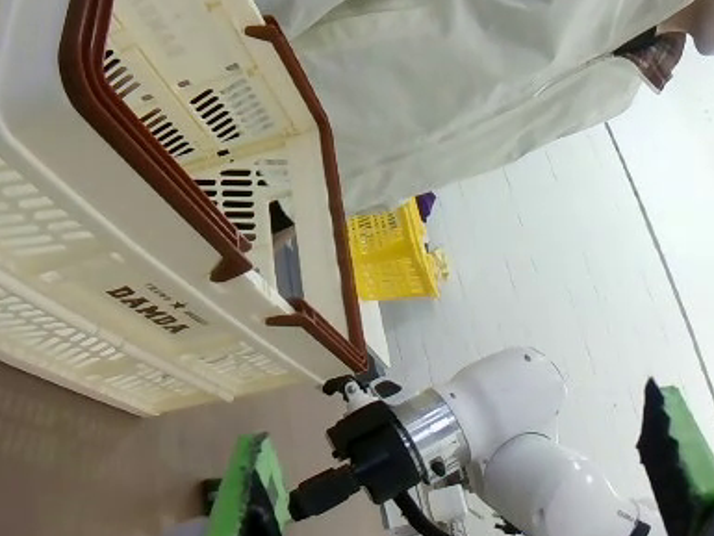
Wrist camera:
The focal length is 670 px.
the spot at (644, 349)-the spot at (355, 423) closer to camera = spot at (355, 423)
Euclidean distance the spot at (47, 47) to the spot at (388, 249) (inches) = 52.4
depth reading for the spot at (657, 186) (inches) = 185.2
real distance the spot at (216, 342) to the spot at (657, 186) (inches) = 194.0
